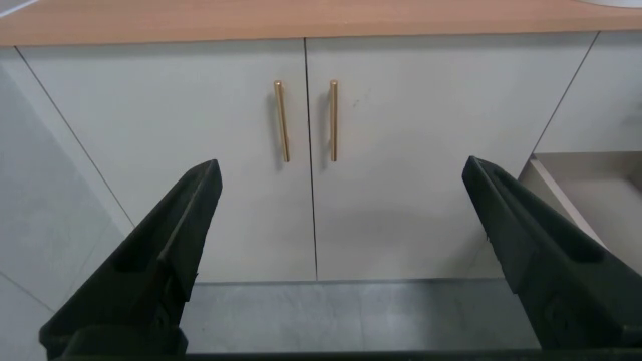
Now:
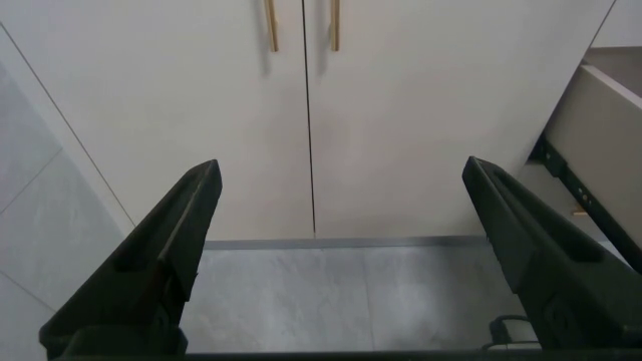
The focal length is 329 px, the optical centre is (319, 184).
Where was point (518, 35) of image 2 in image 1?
[478, 145]
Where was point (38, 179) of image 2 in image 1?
[96, 248]
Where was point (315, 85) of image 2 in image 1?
[318, 177]
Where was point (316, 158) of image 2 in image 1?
[318, 225]
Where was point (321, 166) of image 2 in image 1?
[322, 230]
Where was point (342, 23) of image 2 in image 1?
[339, 139]
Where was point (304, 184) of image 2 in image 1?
[308, 242]
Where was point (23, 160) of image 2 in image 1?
[86, 236]
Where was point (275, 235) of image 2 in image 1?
[283, 277]
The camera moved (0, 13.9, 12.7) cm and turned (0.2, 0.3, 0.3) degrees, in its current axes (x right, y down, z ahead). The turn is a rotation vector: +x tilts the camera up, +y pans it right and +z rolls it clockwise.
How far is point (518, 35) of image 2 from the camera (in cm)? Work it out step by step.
Same point in image 1: (478, 145)
Lens distortion: small
Without the rotation = (478, 145) rotated by (-0.2, -0.3, -0.3) degrees = (476, 145)
Parallax in y = 145 - 35 = 110 px
Pixels from centre = 145 - 184 = -39 px
Depth = (focal length * move down - pixels from centre * move ahead) / parallax = (329 * 13.9 - (-39) * 12.7) / 110 = (4573.1 - (-495.3)) / 110 = 5068.4 / 110 = 46.1 cm
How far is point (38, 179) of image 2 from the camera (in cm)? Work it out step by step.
Same point in image 1: (96, 248)
Lens distortion: small
Without the rotation = (96, 248) rotated by (-0.2, -0.3, -0.3) degrees = (94, 251)
Parallax in y = 251 - 179 = 72 px
Pixels from centre = 251 - 184 = 67 px
Depth = (focal length * move down - pixels from centre * move ahead) / parallax = (329 * 13.9 - 67 * 12.7) / 72 = (4573.1 - 850.9) / 72 = 3722.2 / 72 = 51.7 cm
